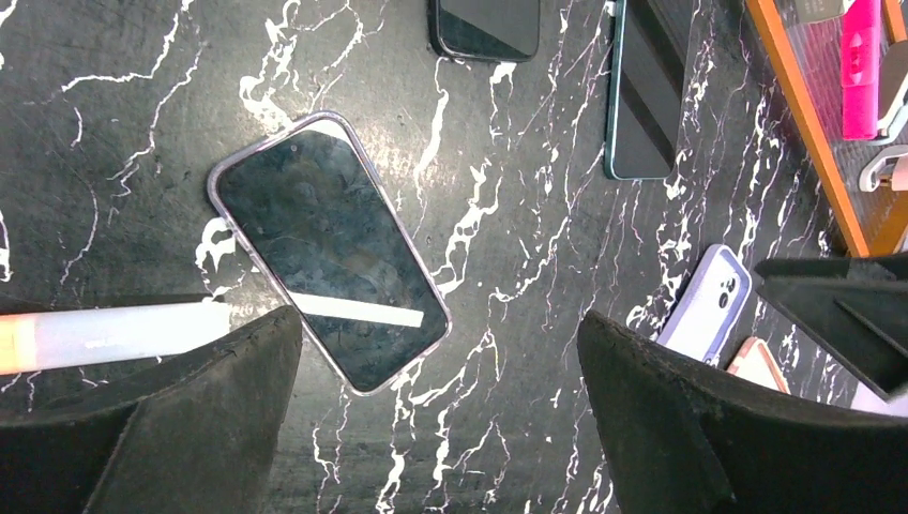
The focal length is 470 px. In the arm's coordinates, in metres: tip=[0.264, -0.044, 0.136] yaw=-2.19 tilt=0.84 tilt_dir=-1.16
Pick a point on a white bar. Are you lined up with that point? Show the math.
White bar: pixel (322, 305)
Where the gripper would land if lowered straight down: (335, 260)
Offset right in the picture ~ -0.008 m
Offset up in the picture ~ -0.024 m
Picture right, in the arm's axes = (cos(yaw), sin(yaw)) = (cos(-2.19), sin(-2.19)) = (-0.580, -0.814)
Picture up, in the arm's axes = (-sin(yaw), cos(yaw)) = (0.814, -0.580)
Move = offset right * picture right + offset up * picture up = -0.008 * (-0.580, -0.814) + (-0.024) * (0.814, -0.580) = (-0.015, 0.020) m
Goal = tip + move = (0.264, -0.044) + (-0.015, 0.020) = (0.249, -0.024) m
Length of the move = sqrt((-0.015)**2 + 0.020**2) = 0.025 m
Lined up (within 0.02 m)? 0.025 >= 0.02, so no
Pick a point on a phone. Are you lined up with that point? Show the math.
Phone: pixel (298, 195)
Where the gripper would land if lowered straight down: (335, 260)
Offset right in the picture ~ -0.019 m
Offset up in the picture ~ 0.035 m
Picture right, in the arm's axes = (cos(yaw), sin(yaw)) = (cos(-2.19), sin(-2.19)) = (-0.580, -0.814)
Picture up, in the arm's axes = (-sin(yaw), cos(yaw)) = (0.814, -0.580)
Move = offset right * picture right + offset up * picture up = -0.019 * (-0.580, -0.814) + 0.035 * (0.814, -0.580) = (0.040, -0.005) m
Goal = tip + move = (0.264, -0.044) + (0.040, -0.005) = (0.304, -0.049) m
Length of the move = sqrt(0.040**2 + (-0.005)**2) = 0.040 m
Lined up (within 0.02 m)? 0.040 >= 0.02, so no
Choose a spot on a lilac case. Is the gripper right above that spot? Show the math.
Lilac case: pixel (708, 311)
Where the gripper would land if lowered straight down: (335, 260)
Offset right in the picture ~ 0.351 m
Offset up in the picture ~ -0.080 m
Picture right, in the arm's axes = (cos(yaw), sin(yaw)) = (cos(-2.19), sin(-2.19)) = (-0.580, -0.814)
Picture up, in the arm's axes = (-sin(yaw), cos(yaw)) = (0.814, -0.580)
Move = offset right * picture right + offset up * picture up = 0.351 * (-0.580, -0.814) + (-0.080) * (0.814, -0.580) = (-0.269, -0.239) m
Goal = tip + move = (0.264, -0.044) + (-0.269, -0.239) = (-0.005, -0.283) m
Length of the move = sqrt((-0.269)**2 + (-0.239)**2) = 0.360 m
Lined up (within 0.02 m)? 0.360 >= 0.02, so no
